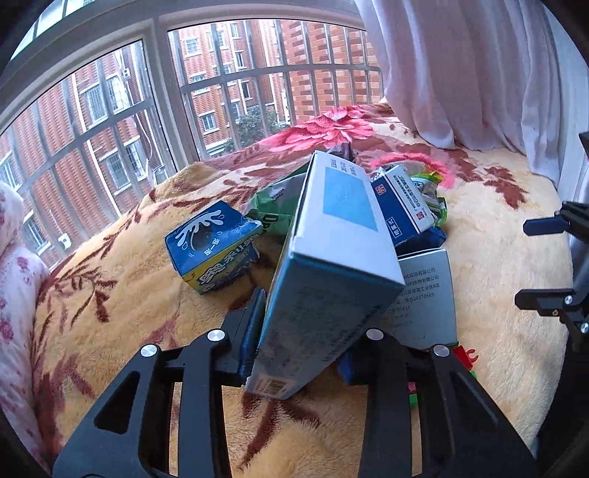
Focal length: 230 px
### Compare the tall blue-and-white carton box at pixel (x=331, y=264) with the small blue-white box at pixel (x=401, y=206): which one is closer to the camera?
tall blue-and-white carton box

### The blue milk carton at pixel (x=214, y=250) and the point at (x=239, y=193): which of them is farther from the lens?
point at (x=239, y=193)

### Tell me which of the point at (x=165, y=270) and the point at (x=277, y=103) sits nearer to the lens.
point at (x=165, y=270)

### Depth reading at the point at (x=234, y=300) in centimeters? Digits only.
20.1

